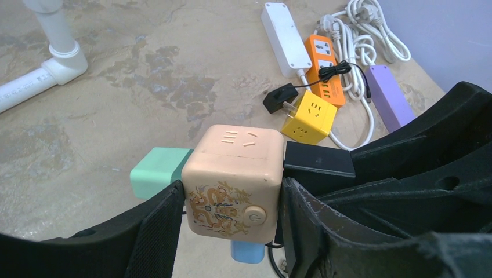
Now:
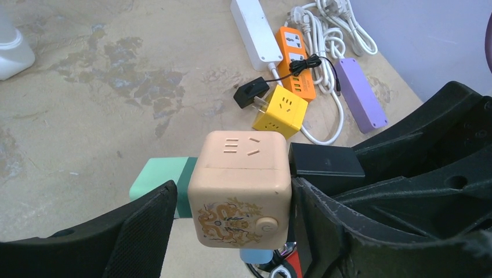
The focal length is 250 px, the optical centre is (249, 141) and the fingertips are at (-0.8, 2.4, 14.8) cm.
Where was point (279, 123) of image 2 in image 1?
[307, 127]
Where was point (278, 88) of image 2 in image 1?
[307, 94]
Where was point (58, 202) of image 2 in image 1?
[102, 195]
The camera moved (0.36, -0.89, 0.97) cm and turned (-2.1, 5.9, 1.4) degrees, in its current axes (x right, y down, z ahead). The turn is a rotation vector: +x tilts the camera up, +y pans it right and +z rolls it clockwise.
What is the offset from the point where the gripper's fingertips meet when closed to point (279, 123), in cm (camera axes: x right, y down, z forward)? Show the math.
Same point in image 1: (307, 127)
Lens distortion: small
Corrected for the turn = (307, 127) rotated by (2.1, -5.9, -1.4) degrees = (280, 117)
Parallax in y = 117 - 123 = -6 px, too small to triangulate
Depth ~ 36.8 cm
Right of the camera = (x - centre x) * depth / focal length = (279 - 249) * 36.8 / 250 = 4.4 cm
Down from the camera = (y - centre y) * depth / focal length = (123 - 141) * 36.8 / 250 = -2.6 cm
Offset = (right, down, depth) - fingertips = (4.4, -2.6, 36.8) - (-0.8, 2.4, 14.8) = (5.2, -5.0, 22.0) cm
Is that point where the fingertips would close? no
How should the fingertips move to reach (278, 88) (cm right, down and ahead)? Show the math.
Same point in image 1: (307, 94)
Lens distortion: small
Corrected for the turn = (307, 94) rotated by (2.1, -5.9, -1.4) degrees = (279, 84)
Parallax in y = 84 - 88 = -4 px, too small to triangulate
Depth ~ 38.0 cm
Right of the camera = (x - centre x) * depth / focal length = (278 - 249) * 38.0 / 250 = 4.4 cm
Down from the camera = (y - centre y) * depth / focal length = (88 - 141) * 38.0 / 250 = -8.1 cm
Offset = (right, down, depth) - fingertips = (4.4, -8.1, 38.0) - (-0.8, 2.4, 14.8) = (5.2, -10.5, 23.2) cm
Is that point where the fingertips would close? no
